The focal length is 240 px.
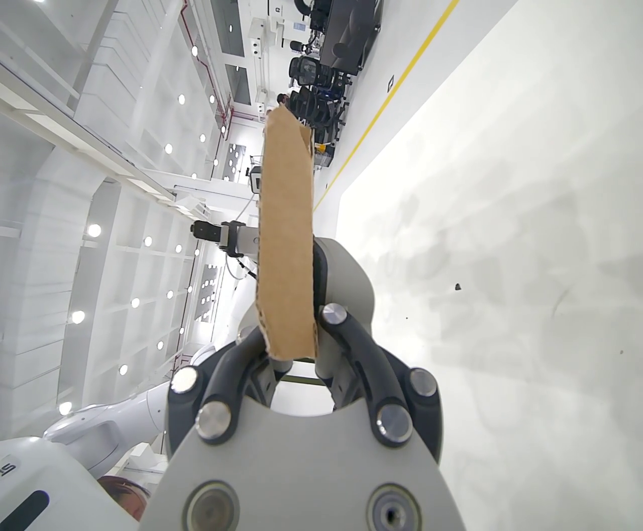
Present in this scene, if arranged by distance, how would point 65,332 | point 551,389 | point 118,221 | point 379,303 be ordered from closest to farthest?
point 551,389 < point 379,303 < point 65,332 < point 118,221

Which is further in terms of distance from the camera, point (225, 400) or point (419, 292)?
point (419, 292)

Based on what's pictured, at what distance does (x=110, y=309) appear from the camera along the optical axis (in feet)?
14.94

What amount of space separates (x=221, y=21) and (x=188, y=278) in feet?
21.67

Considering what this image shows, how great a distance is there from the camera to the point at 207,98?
6158mm

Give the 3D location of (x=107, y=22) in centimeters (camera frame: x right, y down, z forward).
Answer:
(-337.5, -378.2, 341.0)

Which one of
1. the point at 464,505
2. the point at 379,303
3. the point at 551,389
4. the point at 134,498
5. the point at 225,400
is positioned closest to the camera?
the point at 225,400

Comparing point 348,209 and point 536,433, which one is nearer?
point 536,433

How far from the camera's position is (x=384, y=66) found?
209.1 centimetres

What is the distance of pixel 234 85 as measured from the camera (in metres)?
6.32

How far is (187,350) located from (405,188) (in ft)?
24.59

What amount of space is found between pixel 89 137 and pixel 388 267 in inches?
190.08

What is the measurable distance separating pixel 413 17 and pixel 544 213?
7.849ft

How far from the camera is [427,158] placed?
1.126 ft

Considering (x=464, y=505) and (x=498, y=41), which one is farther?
(x=498, y=41)

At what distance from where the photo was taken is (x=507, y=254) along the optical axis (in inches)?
7.86

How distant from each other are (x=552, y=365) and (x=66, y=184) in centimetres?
545.7

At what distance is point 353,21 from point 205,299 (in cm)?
665.0

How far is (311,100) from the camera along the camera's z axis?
10.112ft

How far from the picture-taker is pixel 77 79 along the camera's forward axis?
3.21 metres

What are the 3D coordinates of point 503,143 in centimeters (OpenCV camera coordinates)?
(18.2, -10.7, 21.7)

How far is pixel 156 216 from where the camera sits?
563.9 centimetres

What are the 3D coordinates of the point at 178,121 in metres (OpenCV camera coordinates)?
(-3.336, -3.243, 5.686)
